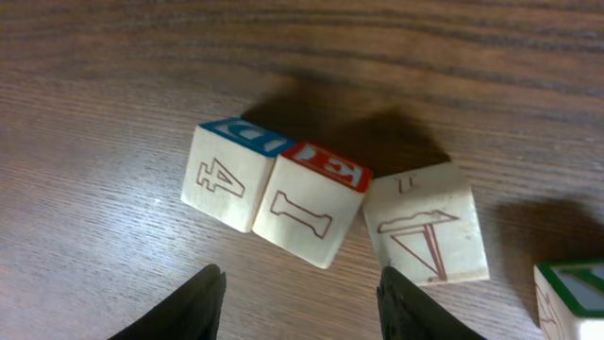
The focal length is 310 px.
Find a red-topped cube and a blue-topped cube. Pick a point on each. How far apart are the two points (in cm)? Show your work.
Red-topped cube: at (310, 204), depth ≈ 9.8 cm
Blue-topped cube: at (231, 175), depth ≈ 10.4 cm
Difference in the image plane ≈ 2.8 cm
Depth difference = 10.4 − 9.8 = 0.6 cm
Distance = √(difference in the image plane² + depth difference²) = √(2.8² + 0.6²) = 2.9 cm
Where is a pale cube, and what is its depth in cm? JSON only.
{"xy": [429, 227], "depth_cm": 8.9}
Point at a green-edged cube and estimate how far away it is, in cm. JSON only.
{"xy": [571, 297], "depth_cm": 9.1}
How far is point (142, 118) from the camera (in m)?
0.147
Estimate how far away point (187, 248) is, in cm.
16.0
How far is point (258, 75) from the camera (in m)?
0.125
